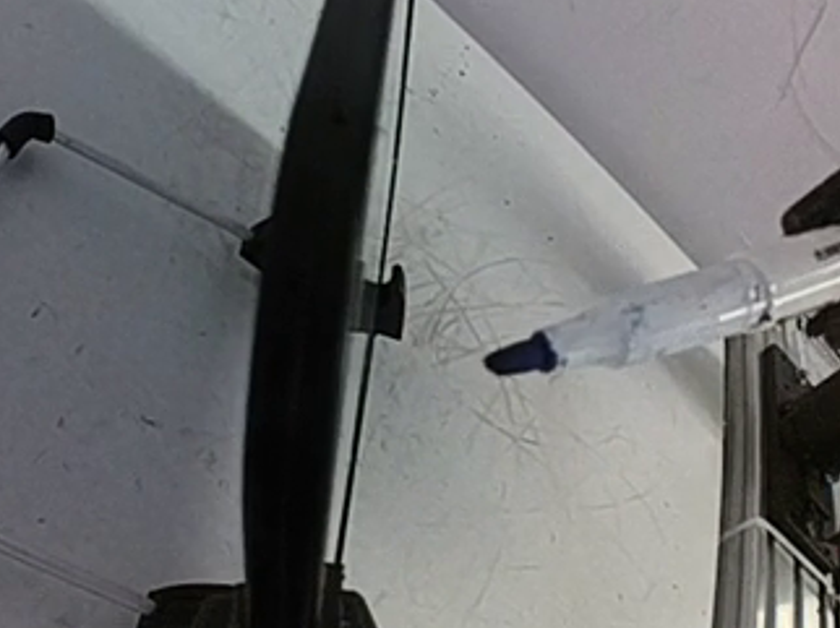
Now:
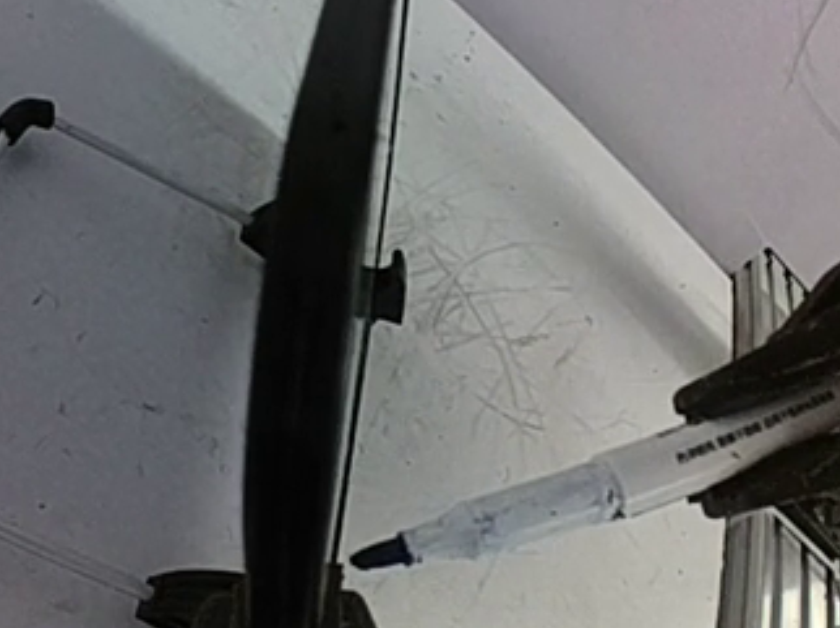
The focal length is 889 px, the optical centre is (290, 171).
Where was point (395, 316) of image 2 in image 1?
[394, 331]
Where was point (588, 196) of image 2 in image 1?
[581, 211]
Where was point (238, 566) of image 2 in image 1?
[238, 578]
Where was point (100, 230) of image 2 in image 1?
[98, 242]
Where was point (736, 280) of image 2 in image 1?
hidden
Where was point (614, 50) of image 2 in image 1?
[608, 66]
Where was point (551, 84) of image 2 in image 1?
[545, 99]
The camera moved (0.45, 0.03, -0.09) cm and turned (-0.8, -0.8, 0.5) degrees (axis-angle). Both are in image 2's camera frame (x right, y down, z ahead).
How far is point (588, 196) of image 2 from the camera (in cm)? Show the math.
In image 1: (581, 211)
Lens distortion: too large to triangulate
Depth by eye ~ 58.1 cm
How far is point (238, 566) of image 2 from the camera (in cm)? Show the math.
In image 1: (238, 578)
Lens distortion: too large to triangulate
Depth by eye ~ 25.3 cm
